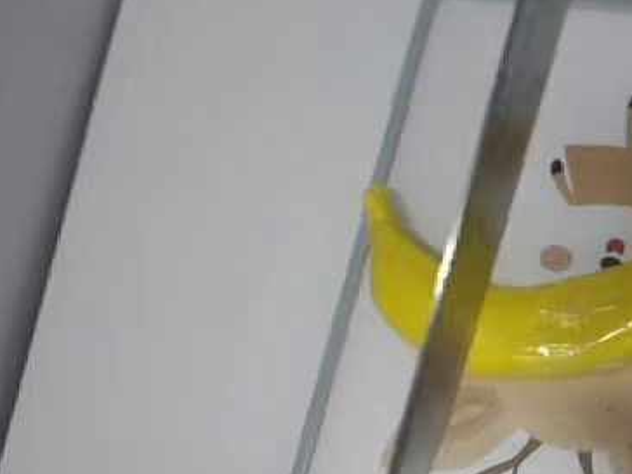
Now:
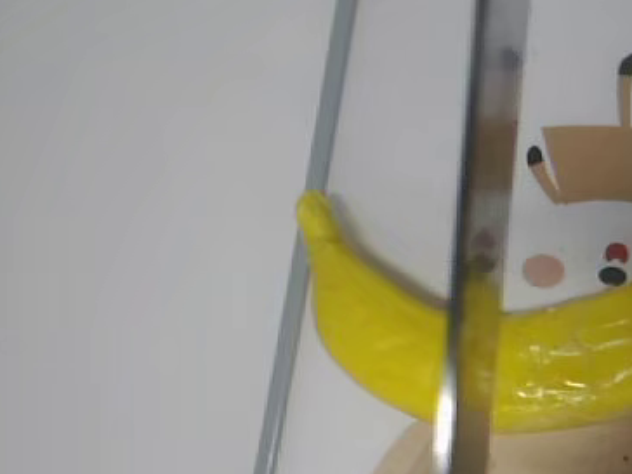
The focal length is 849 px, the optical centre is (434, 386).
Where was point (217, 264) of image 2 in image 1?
[294, 238]
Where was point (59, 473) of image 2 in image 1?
[149, 400]
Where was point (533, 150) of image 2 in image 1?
[556, 162]
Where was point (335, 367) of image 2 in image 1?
[383, 325]
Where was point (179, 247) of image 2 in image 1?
[264, 222]
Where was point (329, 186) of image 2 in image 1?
[389, 181]
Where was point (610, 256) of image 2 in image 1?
[610, 248]
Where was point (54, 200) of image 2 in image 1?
[164, 179]
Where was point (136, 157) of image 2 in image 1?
[235, 148]
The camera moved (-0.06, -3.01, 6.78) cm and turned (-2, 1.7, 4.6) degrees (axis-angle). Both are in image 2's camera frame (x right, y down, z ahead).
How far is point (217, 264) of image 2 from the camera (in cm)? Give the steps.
In image 1: (294, 238)
Lens distortion: small
With the camera's turn undone = (294, 238) rotated by (2, -1.7, -4.6) degrees = (254, 219)
Shift in y = 219 - 264 = -45 px
Pixels from centre = 219 - 386 = -167 px
Depth = (focal length * move down - pixels from centre * move ahead) / shift = (849 * (-3.01) - (-167) * 6.78) / (-45) = (-2555.49 - (-1132.26)) / (-45) = -1423.23 / (-45) = 31.6 cm
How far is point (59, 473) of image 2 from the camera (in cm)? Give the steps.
In image 1: (149, 400)
Lens distortion: small
With the camera's turn undone = (149, 400) rotated by (2, -1.7, -4.6) degrees = (122, 394)
Shift in y = 394 - 473 = -79 px
Pixels from centre = 394 - 386 = 8 px
Depth = (focal length * move down - pixels from centre * move ahead) / shift = (849 * (-3.01) - 8 * 6.78) / (-79) = (-2555.49 - 54.24) / (-79) = -2609.73 / (-79) = 33.0 cm
